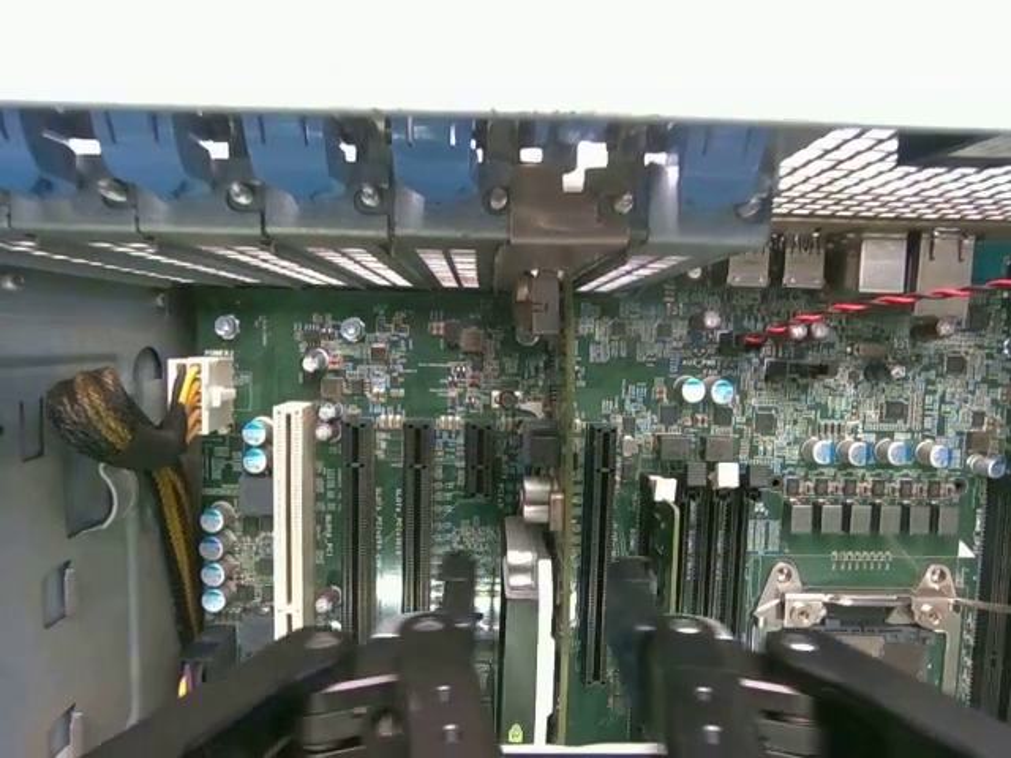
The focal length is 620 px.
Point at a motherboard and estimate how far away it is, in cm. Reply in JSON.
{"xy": [795, 480], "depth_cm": 21.5}
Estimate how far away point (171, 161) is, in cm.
8.7
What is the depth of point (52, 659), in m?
0.152
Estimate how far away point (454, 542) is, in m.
0.215
